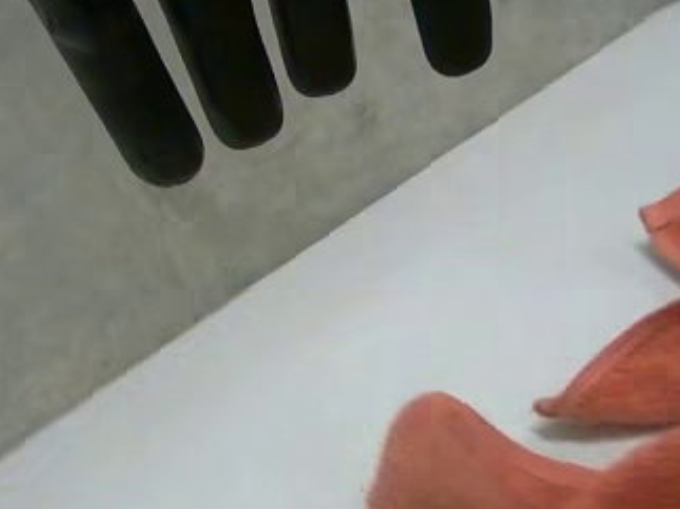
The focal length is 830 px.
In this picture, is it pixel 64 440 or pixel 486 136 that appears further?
pixel 486 136

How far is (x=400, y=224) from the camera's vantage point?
677mm

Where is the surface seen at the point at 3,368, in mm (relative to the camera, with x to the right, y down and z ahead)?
(-246, 84, 639)

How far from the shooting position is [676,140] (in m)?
0.554

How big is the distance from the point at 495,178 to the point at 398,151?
14.0 cm

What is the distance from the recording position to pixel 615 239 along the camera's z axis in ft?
1.538

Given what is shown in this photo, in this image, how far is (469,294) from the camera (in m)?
0.498

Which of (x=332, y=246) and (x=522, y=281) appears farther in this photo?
(x=332, y=246)

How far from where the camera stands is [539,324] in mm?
429

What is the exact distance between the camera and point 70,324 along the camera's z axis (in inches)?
25.95

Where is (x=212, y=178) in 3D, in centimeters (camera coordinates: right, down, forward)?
(-10.3, -6.3, 70.1)

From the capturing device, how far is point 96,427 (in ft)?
1.993

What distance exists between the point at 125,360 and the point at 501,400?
379mm

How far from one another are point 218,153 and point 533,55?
35.4cm

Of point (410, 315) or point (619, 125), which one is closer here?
point (410, 315)

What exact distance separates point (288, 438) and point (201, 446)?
7.0 centimetres

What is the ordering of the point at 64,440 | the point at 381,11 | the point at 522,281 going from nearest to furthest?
the point at 522,281 → the point at 64,440 → the point at 381,11

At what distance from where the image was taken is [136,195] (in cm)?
67.4

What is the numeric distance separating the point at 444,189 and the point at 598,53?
0.990 ft

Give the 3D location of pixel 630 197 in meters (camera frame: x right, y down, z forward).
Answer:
(0.183, -0.036, 0.506)

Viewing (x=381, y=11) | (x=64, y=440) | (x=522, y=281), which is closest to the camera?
(x=522, y=281)

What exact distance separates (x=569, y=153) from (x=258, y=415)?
0.312 metres

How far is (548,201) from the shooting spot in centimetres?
56.2
